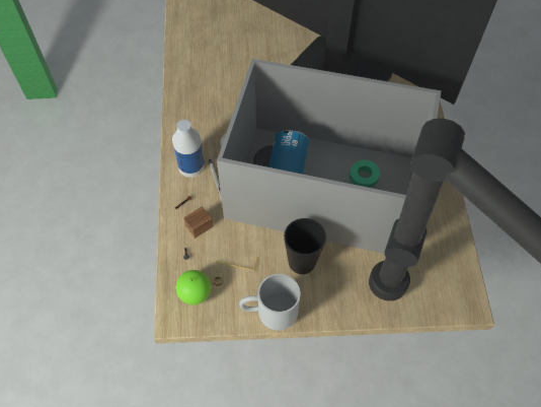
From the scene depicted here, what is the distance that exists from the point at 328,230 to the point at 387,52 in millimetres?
426

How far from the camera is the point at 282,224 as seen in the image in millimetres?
1297

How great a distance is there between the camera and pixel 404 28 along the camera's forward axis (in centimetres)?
130.9

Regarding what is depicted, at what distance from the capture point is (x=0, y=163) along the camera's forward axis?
7.648 ft

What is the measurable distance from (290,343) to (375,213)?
0.923 metres

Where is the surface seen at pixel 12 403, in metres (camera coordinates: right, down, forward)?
(-0.808, 0.625, 1.868)

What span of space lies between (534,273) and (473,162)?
4.696 feet

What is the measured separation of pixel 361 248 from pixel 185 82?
1.991 ft

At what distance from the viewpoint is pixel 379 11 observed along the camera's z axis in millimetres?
1318

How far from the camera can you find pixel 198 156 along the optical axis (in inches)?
52.81

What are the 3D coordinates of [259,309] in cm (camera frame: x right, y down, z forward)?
(-2.0, 20.2, 117.5)

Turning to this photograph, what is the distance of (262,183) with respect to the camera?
3.861 ft

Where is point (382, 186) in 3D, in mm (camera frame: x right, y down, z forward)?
(245, -37, 1378)

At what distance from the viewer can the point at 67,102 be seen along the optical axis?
2.487m

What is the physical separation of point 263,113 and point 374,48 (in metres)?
0.282

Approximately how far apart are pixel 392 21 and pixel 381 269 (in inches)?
20.30

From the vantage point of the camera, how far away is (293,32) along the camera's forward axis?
162.0 cm

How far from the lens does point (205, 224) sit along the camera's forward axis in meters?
1.296
